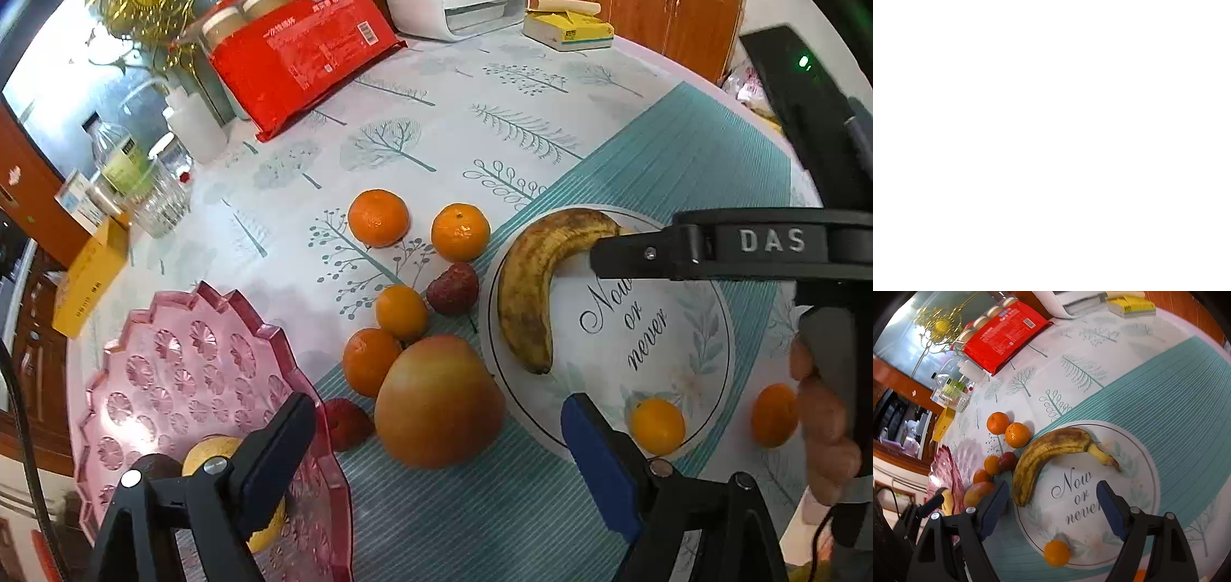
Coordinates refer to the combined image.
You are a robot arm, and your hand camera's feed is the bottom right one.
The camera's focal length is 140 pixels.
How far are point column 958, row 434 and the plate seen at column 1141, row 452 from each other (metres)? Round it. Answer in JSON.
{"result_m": 0.49}
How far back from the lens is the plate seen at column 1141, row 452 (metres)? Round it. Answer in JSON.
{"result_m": 0.14}
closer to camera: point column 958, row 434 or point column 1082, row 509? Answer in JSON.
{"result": "point column 1082, row 509"}
